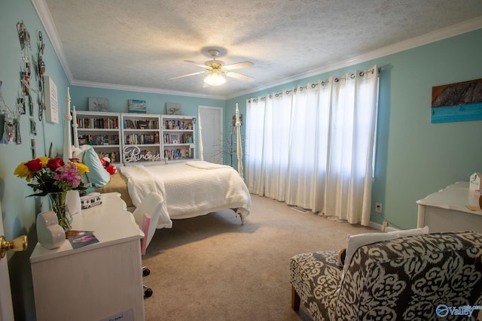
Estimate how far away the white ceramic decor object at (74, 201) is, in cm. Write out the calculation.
Endpoints: (71, 190), (75, 214)
Real size ≈ 16.8 cm
Size in pixels = √((75 - 71)² + (214 - 190)²) = 24 px
Focal length ≈ 230 px
Distance from the camera = focal length × real size / size in pixels = 230 × 16.8 / 24 = 161.0 cm
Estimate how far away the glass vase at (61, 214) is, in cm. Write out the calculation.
Endpoints: (57, 192), (65, 232)
Real size ≈ 23.4 cm
Size in pixels = √((65 - 57)² + (232 - 192)²) = 41 px
Distance from the camera = focal length × real size / size in pixels = 230 × 23.4 / 41 = 131.3 cm
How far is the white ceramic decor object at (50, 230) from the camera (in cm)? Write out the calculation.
Endpoints: (50, 210), (50, 249)
Real size ≈ 18.8 cm
Size in pixels = 249 - 210 = 39 px
Distance from the camera = focal length × real size / size in pixels = 230 × 18.8 / 39 = 110.9 cm
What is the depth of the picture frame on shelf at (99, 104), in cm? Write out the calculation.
Endpoints: (88, 103), (108, 105)
Real size ≈ 42.1 cm
Size in pixels = √((108 - 88)² + (105 - 103)²) = 20 px
Distance from the camera = focal length × real size / size in pixels = 230 × 42.1 / 20 = 484.1 cm
